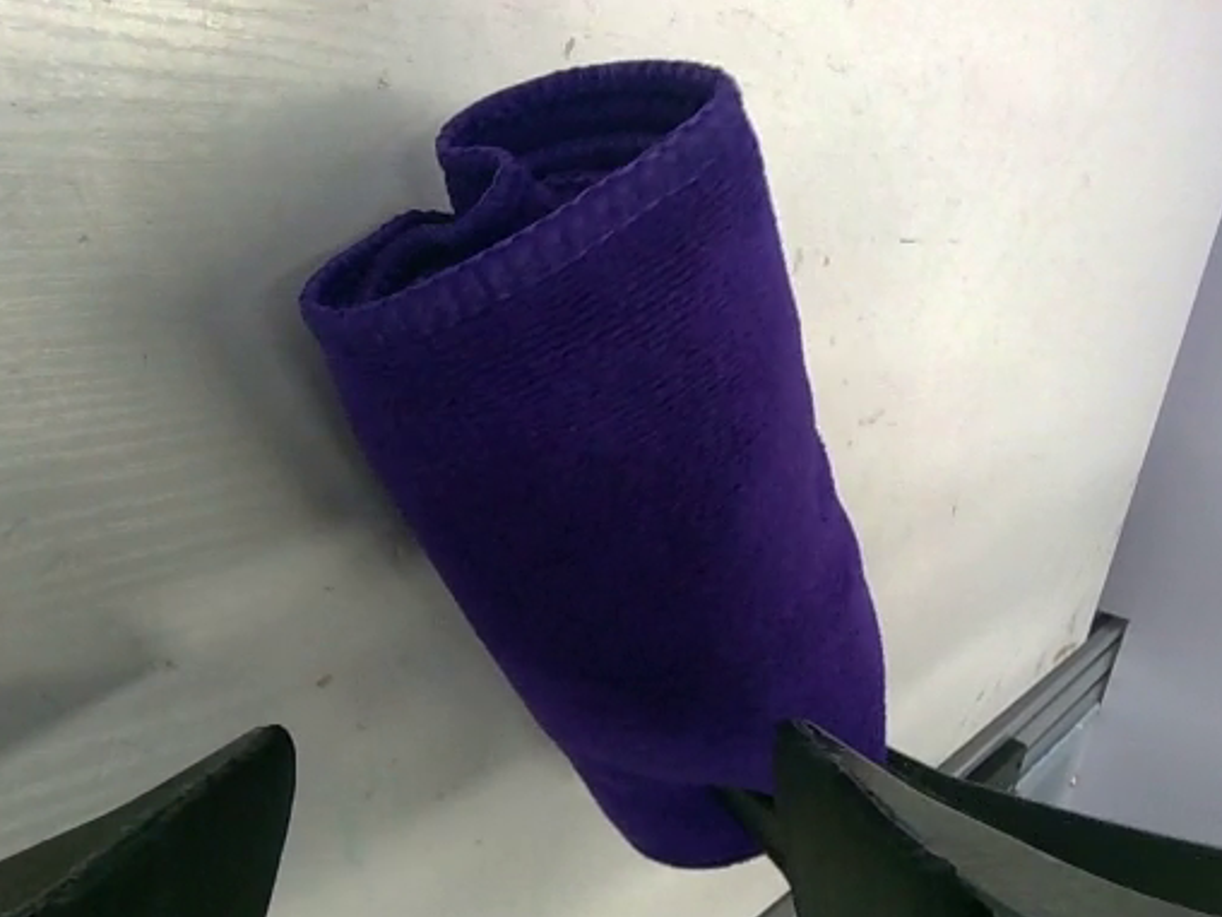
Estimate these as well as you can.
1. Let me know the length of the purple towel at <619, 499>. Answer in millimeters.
164
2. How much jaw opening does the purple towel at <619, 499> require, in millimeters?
69
